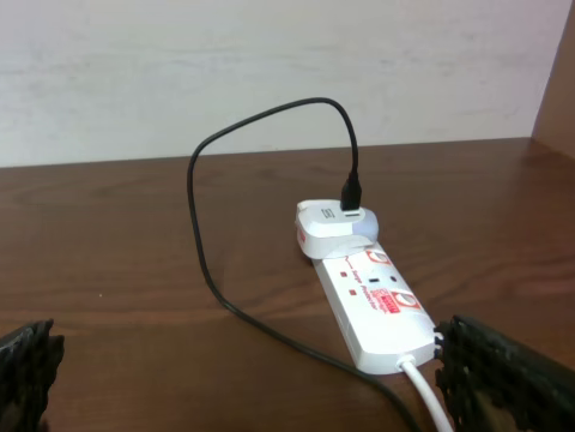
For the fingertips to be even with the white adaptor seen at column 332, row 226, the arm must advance 9.1 inches.
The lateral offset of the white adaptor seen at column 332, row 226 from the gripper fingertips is 3.1 inches to the right.
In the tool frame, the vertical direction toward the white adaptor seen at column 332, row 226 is down.
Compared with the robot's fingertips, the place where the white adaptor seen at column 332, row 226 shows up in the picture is higher.
